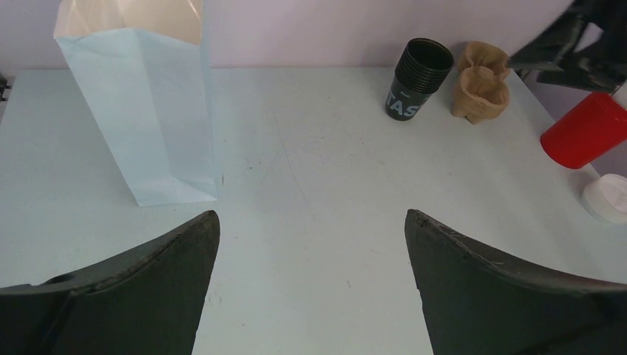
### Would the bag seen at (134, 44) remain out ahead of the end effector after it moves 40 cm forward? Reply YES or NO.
NO.

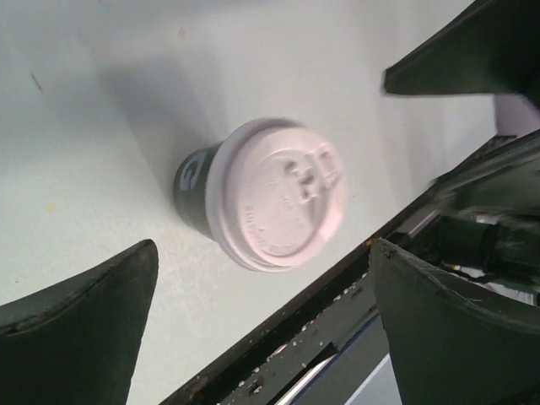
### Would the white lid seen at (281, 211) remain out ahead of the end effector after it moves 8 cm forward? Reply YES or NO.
NO.

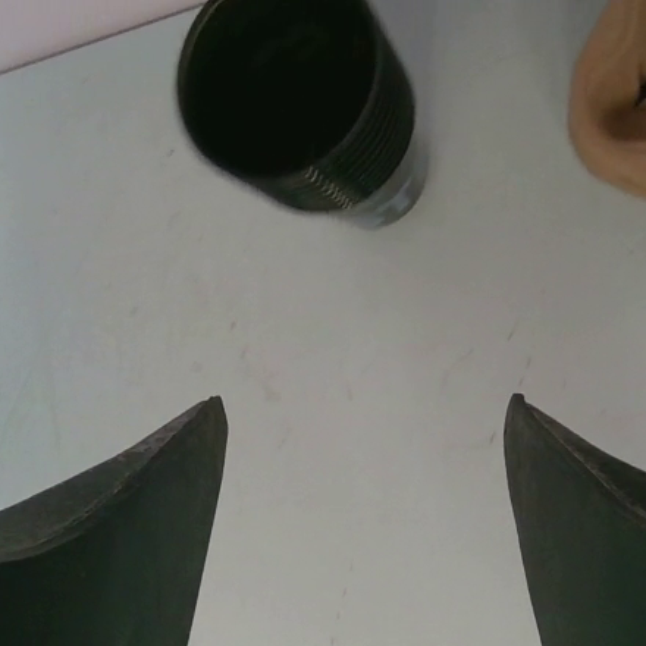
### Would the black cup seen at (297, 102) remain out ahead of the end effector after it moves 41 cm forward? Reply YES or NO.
NO.

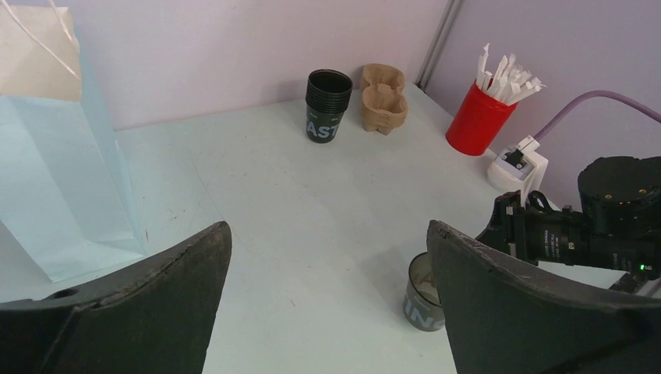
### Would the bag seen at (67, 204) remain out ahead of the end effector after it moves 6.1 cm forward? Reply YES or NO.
YES.

